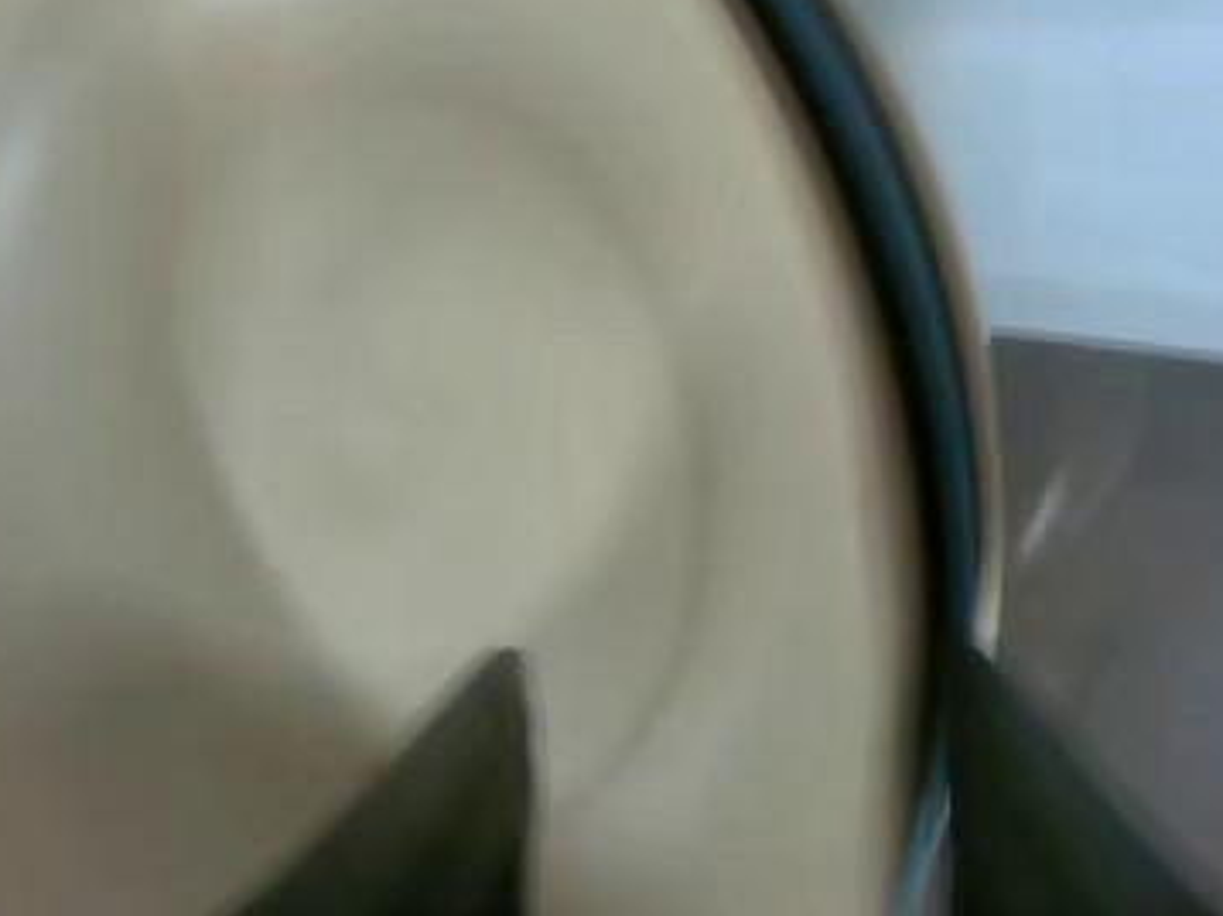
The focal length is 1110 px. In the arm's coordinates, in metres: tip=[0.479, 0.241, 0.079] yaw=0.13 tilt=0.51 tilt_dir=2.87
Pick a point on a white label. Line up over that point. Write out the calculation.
White label: at (1125, 66)
Going straight down, the gripper lands at: (965, 415)
Offset right in the image ≈ 0.018 m
Offset up in the image ≈ 0.052 m
Image right, in the arm's axes = (cos(yaw), sin(yaw)) = (cos(0.13), sin(0.13)) = (0.992, 0.130)
Image up, in the arm's axes = (-sin(yaw), cos(yaw)) = (-0.130, 0.992)
Move = offset right · image right + offset up · image up = 0.018 · (0.992, 0.130) + 0.052 · (-0.130, 0.992) = (0.011, 0.054) m
Target = tip + move = (0.479, 0.241) + (0.011, 0.054) = (0.490, 0.295) m
Distance to move = √(0.011² + 0.054²) = 0.055 m
Already lined up (within 0.02 m)? 0.055 ≥ 0.02, so no
